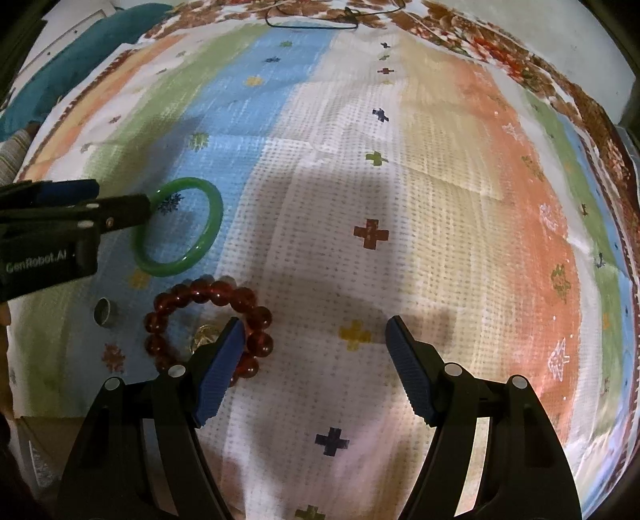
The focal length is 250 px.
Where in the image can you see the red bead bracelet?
(208,294)

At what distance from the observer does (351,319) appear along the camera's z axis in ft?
0.407

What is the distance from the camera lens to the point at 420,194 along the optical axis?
0.501 feet

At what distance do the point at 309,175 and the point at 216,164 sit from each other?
7.2 centimetres

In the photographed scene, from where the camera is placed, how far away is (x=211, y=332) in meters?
0.119

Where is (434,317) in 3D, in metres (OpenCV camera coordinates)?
(0.065, 0.032, 0.125)

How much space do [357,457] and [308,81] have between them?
310 millimetres

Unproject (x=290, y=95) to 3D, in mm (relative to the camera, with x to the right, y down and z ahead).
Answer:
(-27, -153, 189)

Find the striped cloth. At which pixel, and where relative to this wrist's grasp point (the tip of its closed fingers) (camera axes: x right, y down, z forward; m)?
(400, 168), offset (0.056, -0.103, 0.031)

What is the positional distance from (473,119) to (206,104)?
28.7 centimetres

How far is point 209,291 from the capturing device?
0.123 metres

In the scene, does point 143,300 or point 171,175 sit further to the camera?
point 171,175

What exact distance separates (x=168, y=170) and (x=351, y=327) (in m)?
0.178

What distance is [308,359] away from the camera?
116 mm

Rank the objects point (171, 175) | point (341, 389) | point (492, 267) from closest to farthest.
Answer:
point (341, 389), point (492, 267), point (171, 175)

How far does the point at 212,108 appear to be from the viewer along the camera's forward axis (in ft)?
0.620

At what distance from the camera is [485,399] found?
0.200 feet

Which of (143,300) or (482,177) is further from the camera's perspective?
(482,177)

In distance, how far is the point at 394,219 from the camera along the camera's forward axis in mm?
145
